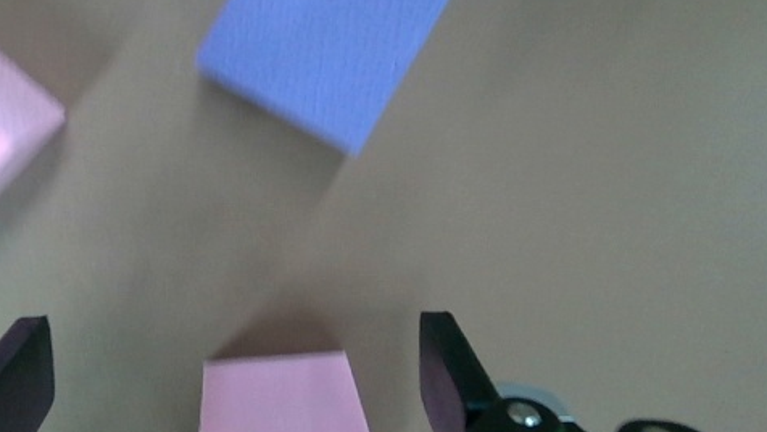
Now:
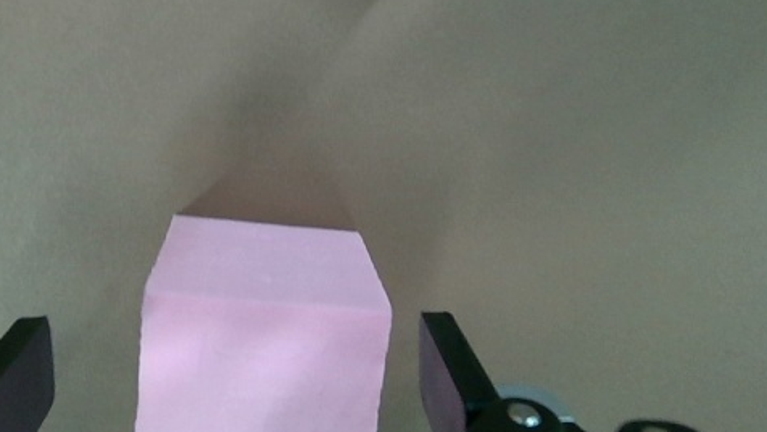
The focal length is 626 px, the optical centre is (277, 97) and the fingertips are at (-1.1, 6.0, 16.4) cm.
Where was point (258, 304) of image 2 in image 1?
out of view
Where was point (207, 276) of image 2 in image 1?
[237, 429]
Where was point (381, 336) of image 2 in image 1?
out of view
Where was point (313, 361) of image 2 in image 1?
out of view
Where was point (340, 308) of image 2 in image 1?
out of view
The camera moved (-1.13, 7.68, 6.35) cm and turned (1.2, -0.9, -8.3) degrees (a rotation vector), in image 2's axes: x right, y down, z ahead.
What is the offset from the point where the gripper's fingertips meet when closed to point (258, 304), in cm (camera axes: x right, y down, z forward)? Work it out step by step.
Same point in image 1: out of view, so can't triangulate
Depth by eye ≈ 14.4 cm
Right of the camera = (x - centre x) × depth / focal length = (258 - 277) × 14.4 / 626 = -0.4 cm
Down from the camera = (y - centre y) × depth / focal length = (304 - 97) × 14.4 / 626 = 4.8 cm
From the fingertips = (right, down, depth) - fingertips = (-0.4, 4.8, 14.4) - (-1.1, 6.0, 16.4) = (0.7, -1.2, -2.0) cm
Would the fingertips close on that exact spot? maybe
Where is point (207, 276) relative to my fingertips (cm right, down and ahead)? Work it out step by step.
Same point in image 1: (237, 429)
Lens distortion: small
With the camera's turn undone = (237, 429) rotated by (-1.2, 0.9, 8.3) degrees = (198, 437)
Shift in y = 437 - 276 = 161 px
Pixels from centre = 437 - 97 = 340 px
Depth = (focal length × move down - pixels from centre × move ahead) / shift = (626 × 7.68 - 340 × 6.35) / 161 = (4807.68 - 2159) / 161 = 2648.68 / 161 = 16.5 cm
Right of the camera = (x - centre x) × depth / focal length = (207 - 277) × 16.5 / 626 = -1.8 cm
Down from the camera = (y - centre y) × depth / focal length = (276 - 97) × 16.5 / 626 = 4.7 cm
From the fingertips = (right, down, depth) - fingertips = (-1.8, 4.7, 16.5) - (-1.1, 6.0, 16.4) = (-0.7, -1.3, 0.1) cm
Would the fingertips close on that exact spot? maybe
